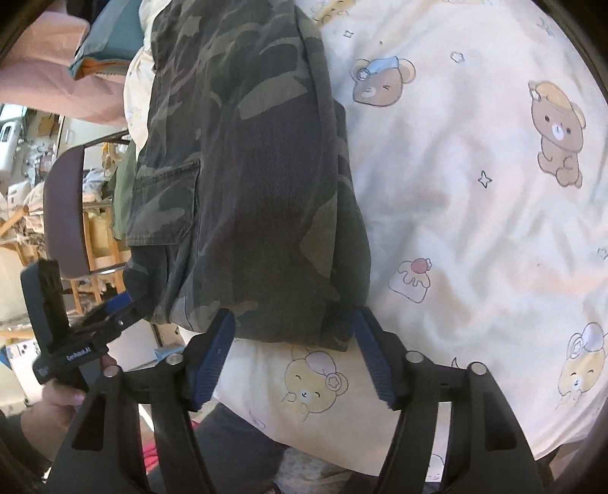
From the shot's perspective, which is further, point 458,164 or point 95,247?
point 95,247

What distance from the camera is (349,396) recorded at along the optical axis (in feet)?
0.493

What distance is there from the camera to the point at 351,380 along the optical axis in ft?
0.488

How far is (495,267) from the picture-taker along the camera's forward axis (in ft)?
0.309

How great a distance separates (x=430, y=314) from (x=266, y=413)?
192mm

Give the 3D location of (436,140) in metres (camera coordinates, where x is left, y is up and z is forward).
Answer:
(-0.078, 0.063, 0.102)

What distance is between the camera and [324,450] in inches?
6.60

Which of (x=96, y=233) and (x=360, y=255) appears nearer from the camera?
(x=360, y=255)

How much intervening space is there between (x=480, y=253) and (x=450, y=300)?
3.3 cm

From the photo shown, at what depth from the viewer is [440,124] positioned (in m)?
0.098

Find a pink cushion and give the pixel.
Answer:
(49, 72)

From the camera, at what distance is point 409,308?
0.126 meters

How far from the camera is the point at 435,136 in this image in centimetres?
10.2

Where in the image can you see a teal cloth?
(110,42)

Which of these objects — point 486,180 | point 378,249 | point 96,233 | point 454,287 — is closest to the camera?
point 486,180

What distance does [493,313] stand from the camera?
9.7 cm

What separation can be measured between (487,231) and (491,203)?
16 mm

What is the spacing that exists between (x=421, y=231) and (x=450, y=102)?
0.082 metres

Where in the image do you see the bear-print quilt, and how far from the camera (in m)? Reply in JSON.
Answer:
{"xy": [475, 227], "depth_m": 0.100}

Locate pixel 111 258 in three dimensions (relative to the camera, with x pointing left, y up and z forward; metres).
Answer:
(1.296, -0.038, 1.276)
